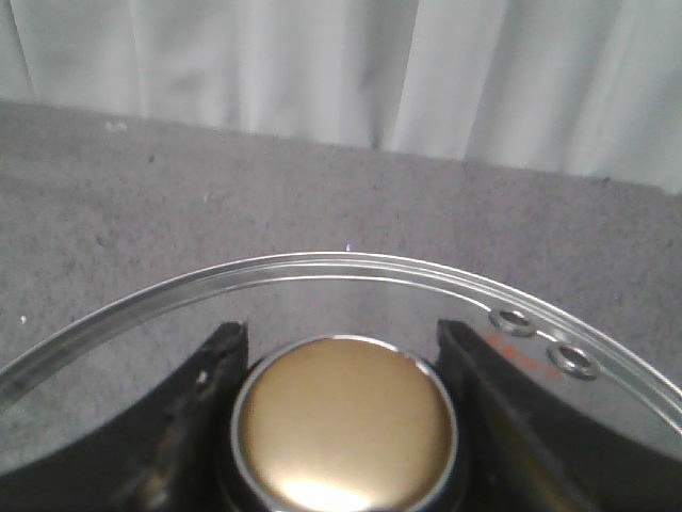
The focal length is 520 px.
Query: what depth is the spot at pixel [185, 142] at
Report lengths in inches. Format: JSON
Result: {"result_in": 22.2}
Query: What distance is there between the spot at pixel [282, 342] and the spot at pixel [240, 468], in inches? Format: JSON
Result: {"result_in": 5.4}
Query: what is distance of the spot at pixel [613, 307] to the camera
Report lengths in inches. Format: JSON
Result: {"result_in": 14.8}
Query: The spot at pixel [536, 82] from the spot at pixel [440, 148], distance, in inches? Format: JSON
Result: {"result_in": 4.3}
Query: Verify: the spot at pixel [282, 342] has smaller depth from the camera than the spot at pixel [558, 121]. Format: JSON
Result: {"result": true}
Query: Is the spot at pixel [536, 82] nearer to the camera than the spot at pixel [240, 468], or the other way round? Format: JSON
Result: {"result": "spot at pixel [240, 468]"}
